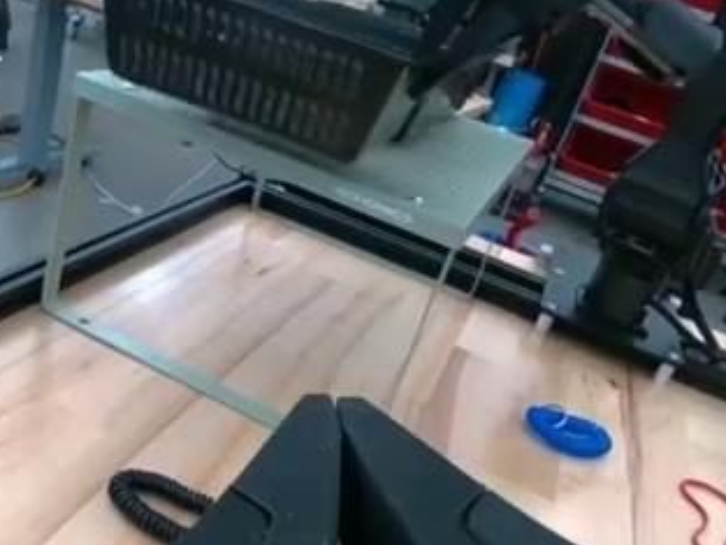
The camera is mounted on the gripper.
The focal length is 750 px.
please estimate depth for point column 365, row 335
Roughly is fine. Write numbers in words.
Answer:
five hundred seventy-five millimetres
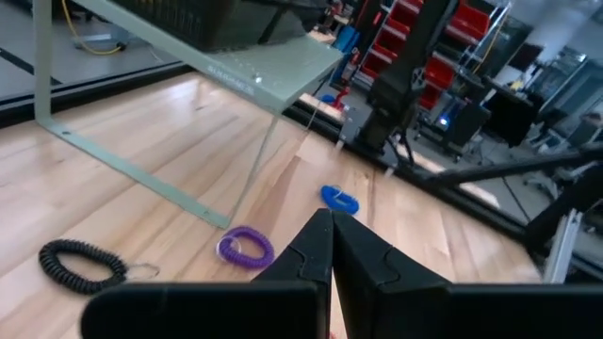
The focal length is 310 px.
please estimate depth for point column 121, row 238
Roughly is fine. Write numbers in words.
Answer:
two hundred fifty-four millimetres
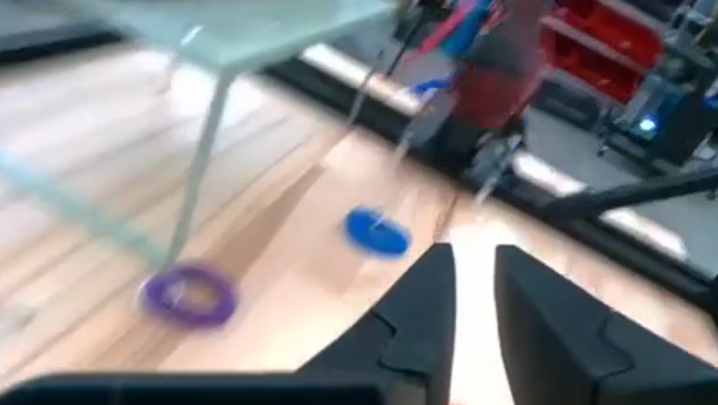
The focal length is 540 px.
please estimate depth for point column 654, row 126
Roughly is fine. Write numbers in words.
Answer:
three thousand three hundred eighty-five millimetres
